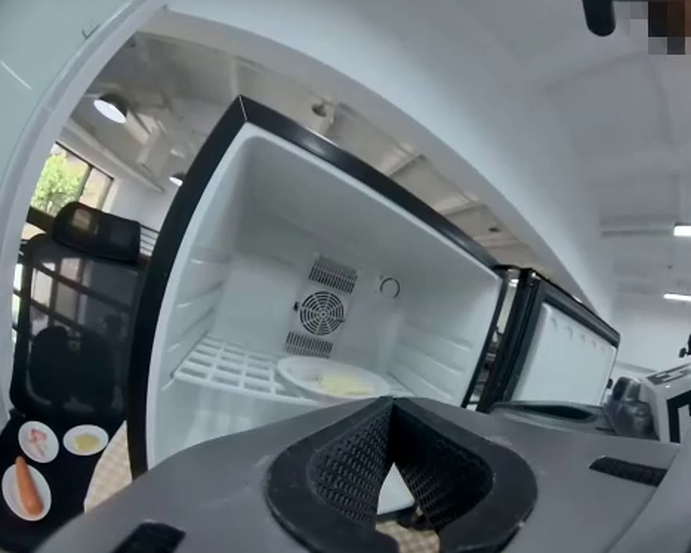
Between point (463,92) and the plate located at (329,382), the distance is 198.4 cm.
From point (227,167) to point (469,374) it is 38.0 cm.
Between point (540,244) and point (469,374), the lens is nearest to point (469,374).
